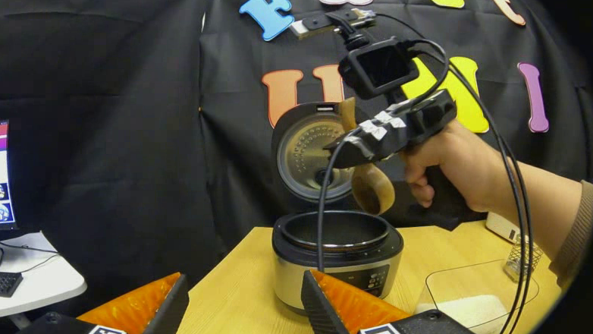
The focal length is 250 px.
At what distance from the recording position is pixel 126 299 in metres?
0.08

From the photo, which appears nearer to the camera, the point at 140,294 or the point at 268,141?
the point at 140,294

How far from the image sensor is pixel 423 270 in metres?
0.44

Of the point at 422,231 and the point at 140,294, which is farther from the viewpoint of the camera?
the point at 422,231

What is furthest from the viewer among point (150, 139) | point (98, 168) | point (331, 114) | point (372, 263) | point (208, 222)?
point (208, 222)

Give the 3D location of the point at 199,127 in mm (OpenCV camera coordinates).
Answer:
(-377, -182, 876)

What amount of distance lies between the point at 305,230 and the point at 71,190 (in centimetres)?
70.6

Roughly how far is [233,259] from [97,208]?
48.7cm

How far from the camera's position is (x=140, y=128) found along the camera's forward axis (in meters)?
0.69

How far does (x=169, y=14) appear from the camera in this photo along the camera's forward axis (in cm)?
72.8

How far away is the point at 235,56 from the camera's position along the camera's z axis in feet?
2.83

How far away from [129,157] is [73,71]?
40.9 cm

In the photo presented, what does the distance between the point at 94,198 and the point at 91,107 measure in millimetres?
343

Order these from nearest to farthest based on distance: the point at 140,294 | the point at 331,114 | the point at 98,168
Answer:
the point at 140,294 → the point at 331,114 → the point at 98,168

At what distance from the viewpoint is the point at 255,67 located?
84.9cm

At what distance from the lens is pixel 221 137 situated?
0.88m

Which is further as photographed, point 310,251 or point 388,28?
point 388,28

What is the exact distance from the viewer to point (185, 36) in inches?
31.76

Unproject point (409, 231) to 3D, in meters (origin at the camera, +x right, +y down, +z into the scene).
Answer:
(0.375, 0.226, 0.696)

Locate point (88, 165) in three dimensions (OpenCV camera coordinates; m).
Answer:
(-0.641, -0.011, 0.541)

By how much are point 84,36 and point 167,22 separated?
1.231ft

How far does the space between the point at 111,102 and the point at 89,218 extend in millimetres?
449

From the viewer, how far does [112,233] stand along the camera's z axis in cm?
59.0
